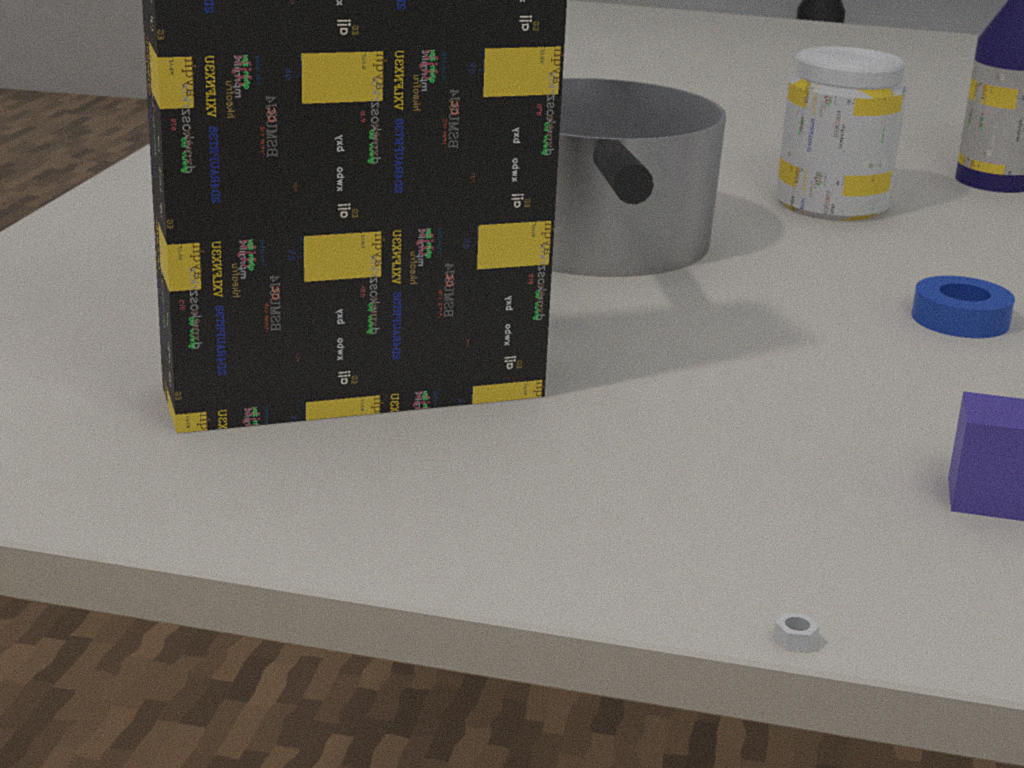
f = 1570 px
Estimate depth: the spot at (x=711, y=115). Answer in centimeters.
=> 110.9
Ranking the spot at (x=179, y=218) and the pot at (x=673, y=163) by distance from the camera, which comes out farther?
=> pot at (x=673, y=163)
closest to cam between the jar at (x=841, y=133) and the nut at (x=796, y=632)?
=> nut
